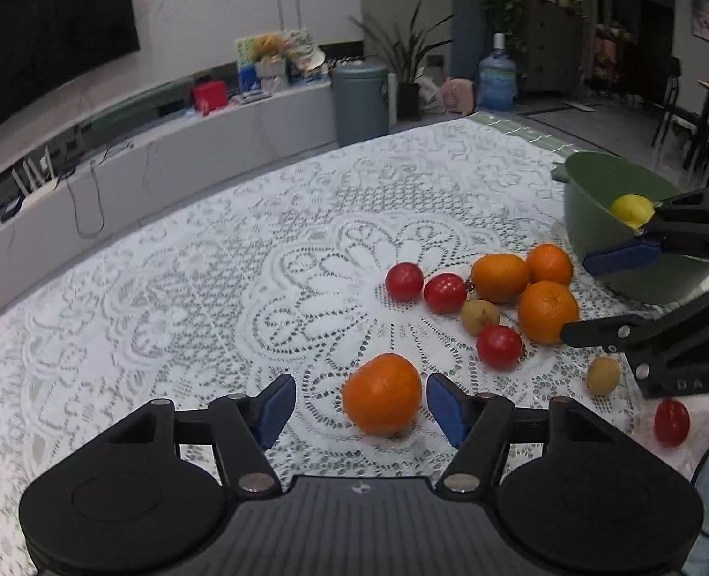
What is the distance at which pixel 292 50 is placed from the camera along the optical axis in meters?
1.417

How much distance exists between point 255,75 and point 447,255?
1585 millimetres

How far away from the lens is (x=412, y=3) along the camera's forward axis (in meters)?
1.596

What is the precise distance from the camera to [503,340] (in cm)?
21.2

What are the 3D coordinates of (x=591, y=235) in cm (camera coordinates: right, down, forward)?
(19.9, -4.5, 24.4)

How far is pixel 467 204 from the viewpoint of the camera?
377 millimetres

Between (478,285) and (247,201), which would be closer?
(478,285)

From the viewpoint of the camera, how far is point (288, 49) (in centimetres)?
140.8

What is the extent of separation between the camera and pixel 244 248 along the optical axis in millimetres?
343

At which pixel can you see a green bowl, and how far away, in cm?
(588,210), 23.6 cm

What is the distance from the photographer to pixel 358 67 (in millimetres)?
1318

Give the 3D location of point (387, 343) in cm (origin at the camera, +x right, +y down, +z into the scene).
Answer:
(2.4, 3.9, 24.5)

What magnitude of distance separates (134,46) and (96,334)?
55.46 inches

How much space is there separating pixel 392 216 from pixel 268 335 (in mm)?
187

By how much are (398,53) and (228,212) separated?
182.2 cm

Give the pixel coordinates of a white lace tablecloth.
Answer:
(218, 266)

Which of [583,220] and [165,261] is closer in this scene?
[583,220]

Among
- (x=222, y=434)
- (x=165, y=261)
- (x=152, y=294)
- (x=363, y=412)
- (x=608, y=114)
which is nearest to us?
(x=222, y=434)

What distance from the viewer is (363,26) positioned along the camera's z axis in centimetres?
155.5
